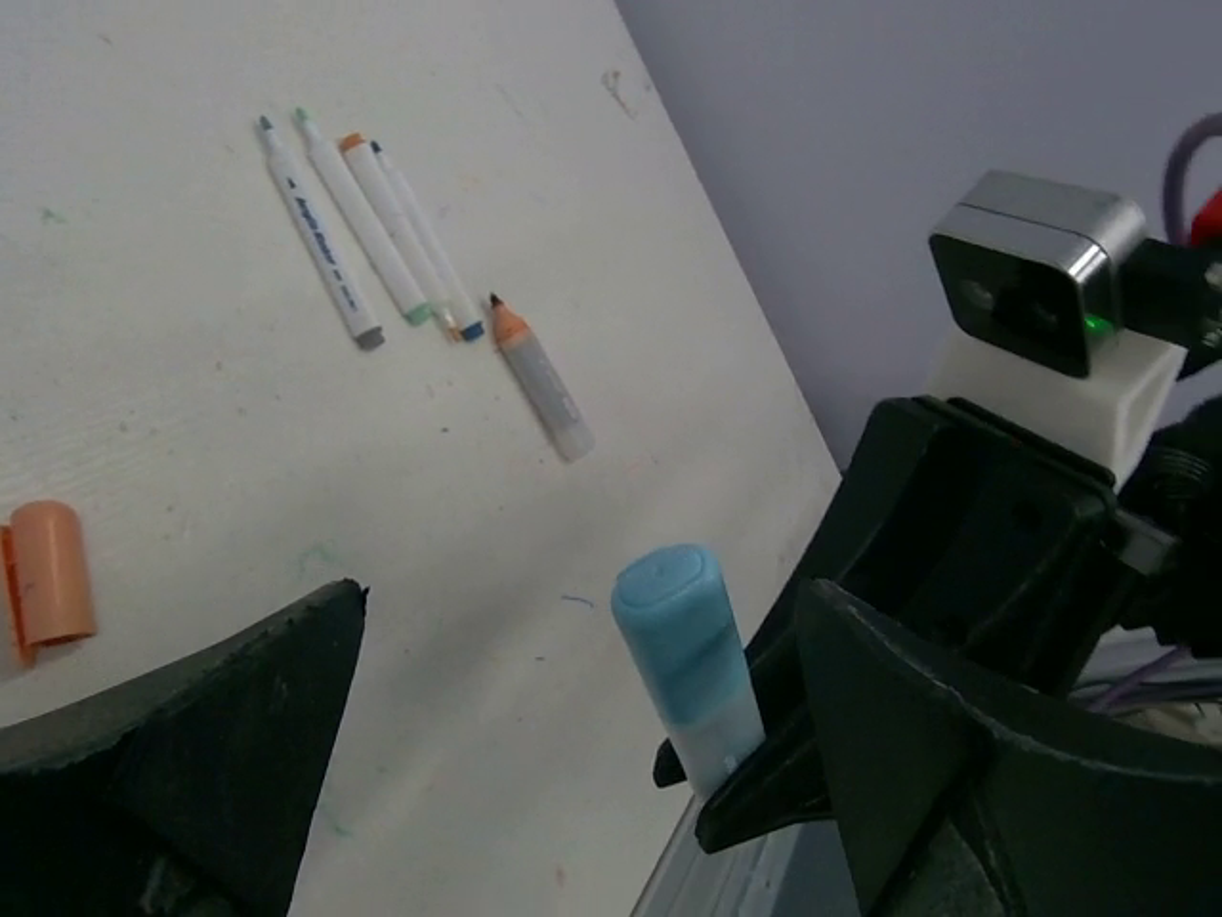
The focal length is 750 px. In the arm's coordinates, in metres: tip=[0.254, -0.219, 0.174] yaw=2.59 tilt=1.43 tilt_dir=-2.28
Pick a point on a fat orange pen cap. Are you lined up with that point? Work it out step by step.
Fat orange pen cap: at (44, 543)
Going straight down, the gripper lands at: (216, 704)
Error right in the image ≈ -0.065 m
Error up in the image ≈ 0.031 m
Image right, in the arm's axes = (cos(yaw), sin(yaw)) = (cos(2.59), sin(2.59)) = (-0.852, 0.524)
Image up, in the arm's axes = (-sin(yaw), cos(yaw)) = (-0.524, -0.852)
Move = error right × image right + error up × image up = -0.065 × (-0.852, 0.524) + 0.031 × (-0.524, -0.852) = (0.039, -0.060) m
Goal = tip + move = (0.254, -0.219) + (0.039, -0.060) = (0.293, -0.279) m
Distance to move = √(0.039² + (-0.060)²) = 0.072 m
Lined up (within 0.02 m)? 0.072 ≥ 0.02, so no
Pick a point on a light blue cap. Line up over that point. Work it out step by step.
Light blue cap: at (673, 610)
Going straight down, the gripper lands at: (216, 704)
Error right in the image ≈ 0.012 m
Error up in the image ≈ -0.004 m
Image right, in the arm's axes = (cos(yaw), sin(yaw)) = (cos(2.59), sin(2.59)) = (-0.852, 0.524)
Image up, in the arm's axes = (-sin(yaw), cos(yaw)) = (-0.524, -0.852)
Move = error right × image right + error up × image up = 0.012 × (-0.852, 0.524) + (-0.004) × (-0.524, -0.852) = (-0.008, 0.010) m
Goal = tip + move = (0.254, -0.219) + (-0.008, 0.010) = (0.246, -0.209) m
Distance to move = √((-0.008)² + 0.010²) = 0.013 m
Already lined up (within 0.02 m)? 0.013 < 0.02, so yes
